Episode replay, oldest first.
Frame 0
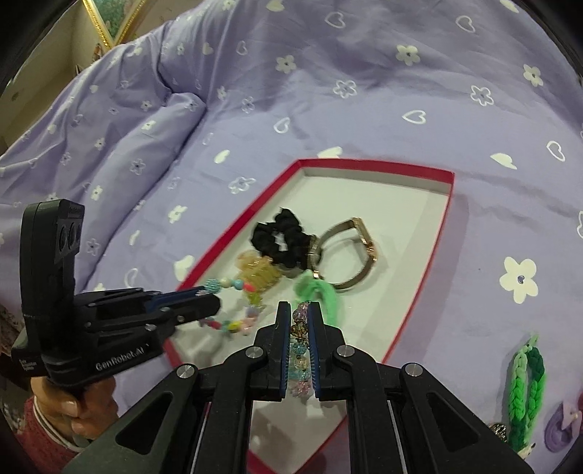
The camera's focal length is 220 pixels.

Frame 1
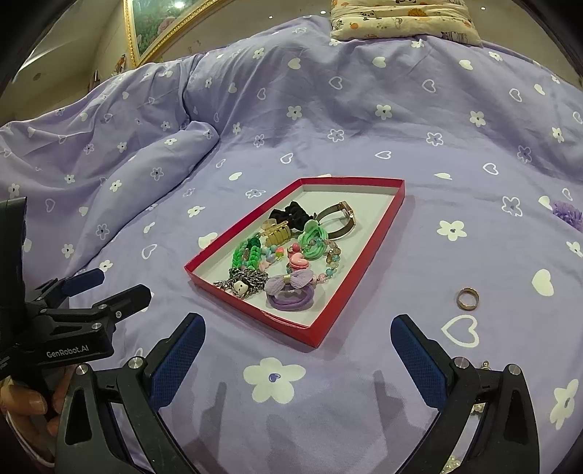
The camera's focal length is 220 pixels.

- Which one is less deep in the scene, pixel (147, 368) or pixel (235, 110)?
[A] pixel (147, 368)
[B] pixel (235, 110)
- A
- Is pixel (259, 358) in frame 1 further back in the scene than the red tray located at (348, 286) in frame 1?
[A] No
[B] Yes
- A
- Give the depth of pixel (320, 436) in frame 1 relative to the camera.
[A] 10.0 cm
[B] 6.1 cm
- A
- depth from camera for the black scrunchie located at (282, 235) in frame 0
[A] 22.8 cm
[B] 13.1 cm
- A
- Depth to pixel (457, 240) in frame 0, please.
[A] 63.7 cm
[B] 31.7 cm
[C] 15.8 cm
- C
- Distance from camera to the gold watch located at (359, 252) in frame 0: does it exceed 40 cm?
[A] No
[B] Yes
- A
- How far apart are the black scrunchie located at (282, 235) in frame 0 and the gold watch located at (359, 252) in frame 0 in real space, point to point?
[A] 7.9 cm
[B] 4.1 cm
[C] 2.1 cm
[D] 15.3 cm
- A
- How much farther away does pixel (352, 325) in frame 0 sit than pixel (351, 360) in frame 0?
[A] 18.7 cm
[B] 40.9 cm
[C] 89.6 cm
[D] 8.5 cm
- D
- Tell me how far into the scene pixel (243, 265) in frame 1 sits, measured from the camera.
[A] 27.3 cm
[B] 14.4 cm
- A
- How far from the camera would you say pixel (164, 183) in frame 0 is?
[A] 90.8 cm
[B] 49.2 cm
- B
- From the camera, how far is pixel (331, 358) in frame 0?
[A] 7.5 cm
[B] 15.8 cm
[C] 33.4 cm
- A
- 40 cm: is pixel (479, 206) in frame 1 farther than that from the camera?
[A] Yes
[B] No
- B
